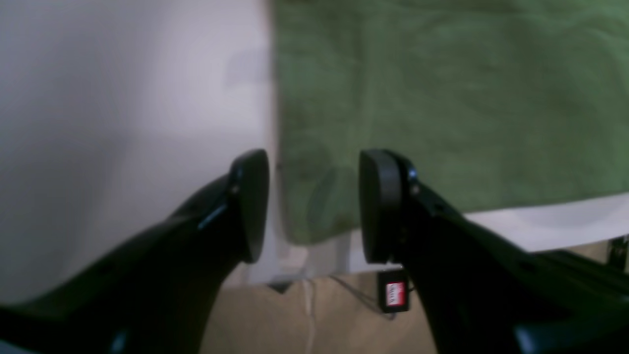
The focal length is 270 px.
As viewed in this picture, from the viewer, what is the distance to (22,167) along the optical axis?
123 mm

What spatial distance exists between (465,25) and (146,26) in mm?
155

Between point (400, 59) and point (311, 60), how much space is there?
0.045 metres

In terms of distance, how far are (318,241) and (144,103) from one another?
10.8 cm

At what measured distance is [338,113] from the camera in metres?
0.134

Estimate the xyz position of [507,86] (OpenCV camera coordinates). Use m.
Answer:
(0.099, -0.049, 0.140)

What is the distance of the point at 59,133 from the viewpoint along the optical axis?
12.3 centimetres

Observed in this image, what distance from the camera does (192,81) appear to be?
126 mm

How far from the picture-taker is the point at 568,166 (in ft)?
0.478

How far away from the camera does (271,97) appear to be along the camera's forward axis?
0.129 meters

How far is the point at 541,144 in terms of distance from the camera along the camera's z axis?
0.473 feet

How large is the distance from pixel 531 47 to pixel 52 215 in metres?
0.256

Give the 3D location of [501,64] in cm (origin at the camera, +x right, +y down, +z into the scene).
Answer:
(9.5, -6.0, 13.8)

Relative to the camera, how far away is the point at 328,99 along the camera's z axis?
0.434 feet

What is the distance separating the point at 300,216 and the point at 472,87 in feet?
0.369

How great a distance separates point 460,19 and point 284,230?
0.141 metres

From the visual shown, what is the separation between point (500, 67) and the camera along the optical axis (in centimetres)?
13.8

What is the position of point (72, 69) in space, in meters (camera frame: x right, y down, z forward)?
(-0.114, -0.051, 0.121)
